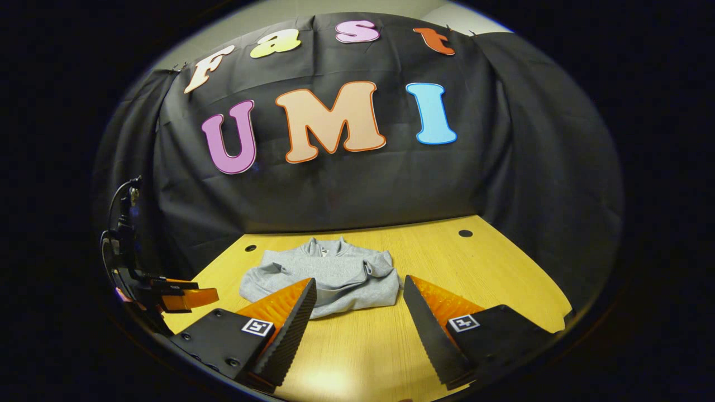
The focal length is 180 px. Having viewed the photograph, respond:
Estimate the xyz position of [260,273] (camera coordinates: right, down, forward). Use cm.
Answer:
(-27.1, 21.2, 41.0)

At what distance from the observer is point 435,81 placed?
524 mm

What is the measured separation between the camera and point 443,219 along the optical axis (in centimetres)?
66.4

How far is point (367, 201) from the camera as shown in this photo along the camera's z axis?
0.646 m

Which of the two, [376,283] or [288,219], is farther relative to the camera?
[288,219]

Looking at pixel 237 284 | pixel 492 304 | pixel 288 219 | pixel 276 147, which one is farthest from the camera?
pixel 288 219

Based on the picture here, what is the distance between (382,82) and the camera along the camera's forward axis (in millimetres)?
526

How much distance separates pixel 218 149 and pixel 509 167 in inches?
50.16

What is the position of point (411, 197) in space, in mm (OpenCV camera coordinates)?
(197, -35, 635)

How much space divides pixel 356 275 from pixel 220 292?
1.372 feet

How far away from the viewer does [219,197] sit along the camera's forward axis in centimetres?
60.3

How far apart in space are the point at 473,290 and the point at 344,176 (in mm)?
559

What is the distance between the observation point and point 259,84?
471mm

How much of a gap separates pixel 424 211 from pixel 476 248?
258 millimetres

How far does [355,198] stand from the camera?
0.644 meters

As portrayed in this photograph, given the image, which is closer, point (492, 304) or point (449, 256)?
point (492, 304)

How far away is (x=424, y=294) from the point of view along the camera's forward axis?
0.354ft
